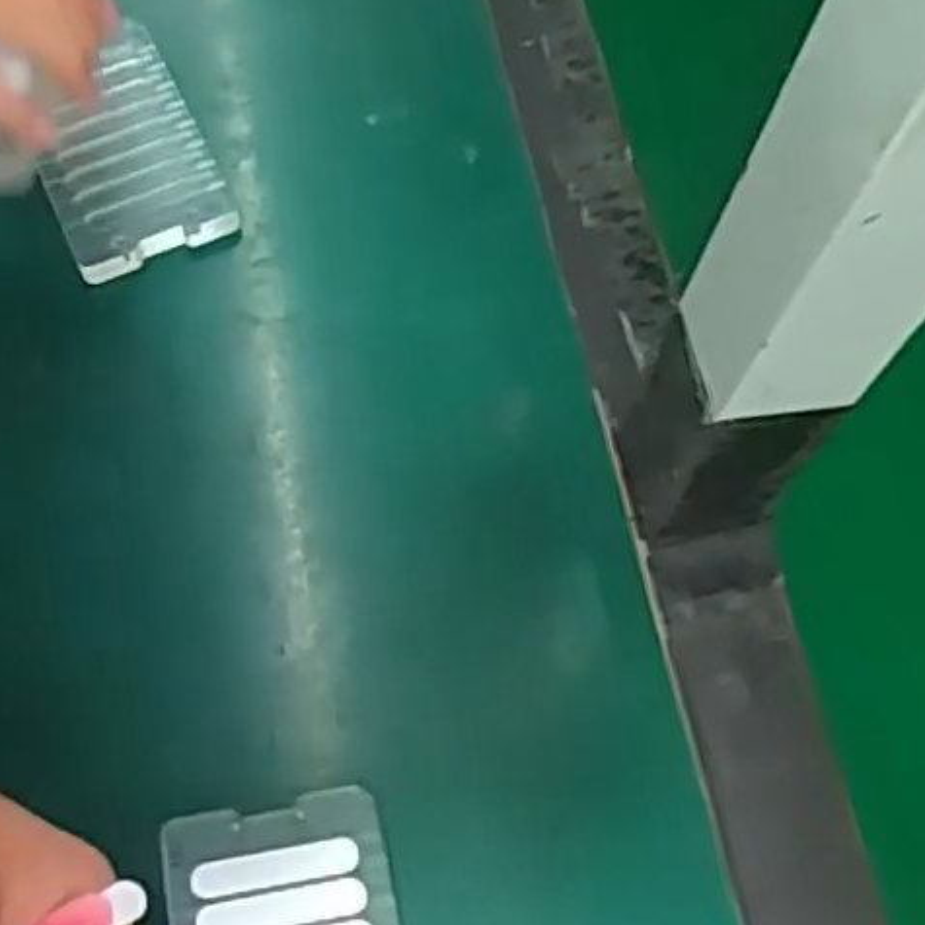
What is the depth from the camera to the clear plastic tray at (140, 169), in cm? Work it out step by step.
Opposite edges: (124, 18), (220, 243)
Physical size across the view: about 10.2 cm
Size in pixels = sqrt((220 - 124)^2 + (243 - 18)^2) = 245 px
Focal length: about 1190 px
Distance from the camera = focal length * physical size / size in pixels = 1190 * 10.2 / 245 = 49.5 cm
